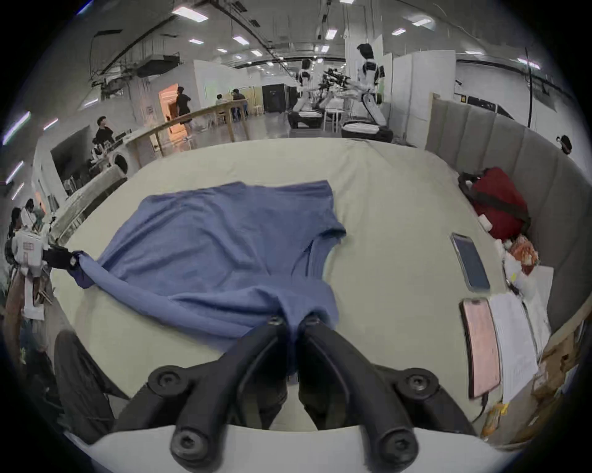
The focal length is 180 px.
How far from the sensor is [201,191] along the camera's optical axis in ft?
1.466

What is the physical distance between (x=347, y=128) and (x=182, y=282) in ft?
8.033

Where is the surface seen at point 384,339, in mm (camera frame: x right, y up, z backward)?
(113, -131, -180)

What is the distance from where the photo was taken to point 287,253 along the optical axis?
10.97 inches

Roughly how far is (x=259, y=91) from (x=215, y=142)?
4.242 meters

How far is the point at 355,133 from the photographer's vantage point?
1913mm

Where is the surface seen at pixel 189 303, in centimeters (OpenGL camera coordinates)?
(-12.8, -8.0, -17.6)

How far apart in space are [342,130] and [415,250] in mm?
2353

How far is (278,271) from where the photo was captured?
9.98 inches

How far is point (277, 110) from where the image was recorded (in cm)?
602.9

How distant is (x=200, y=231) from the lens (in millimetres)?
327

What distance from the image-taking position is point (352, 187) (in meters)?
0.435

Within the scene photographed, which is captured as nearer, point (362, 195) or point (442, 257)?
point (442, 257)

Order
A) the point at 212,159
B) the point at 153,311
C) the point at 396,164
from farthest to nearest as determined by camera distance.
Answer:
the point at 212,159, the point at 396,164, the point at 153,311

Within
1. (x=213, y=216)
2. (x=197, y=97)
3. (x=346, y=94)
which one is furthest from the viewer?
(x=197, y=97)

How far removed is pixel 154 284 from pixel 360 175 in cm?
58.0

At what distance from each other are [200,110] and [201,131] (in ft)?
16.770

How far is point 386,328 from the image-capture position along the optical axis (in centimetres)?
19.0

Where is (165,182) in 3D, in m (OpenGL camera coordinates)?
(-0.563, 0.235, -0.597)

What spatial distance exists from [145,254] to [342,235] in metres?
0.414

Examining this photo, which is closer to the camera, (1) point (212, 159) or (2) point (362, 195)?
(2) point (362, 195)

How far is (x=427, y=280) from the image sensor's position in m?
0.231
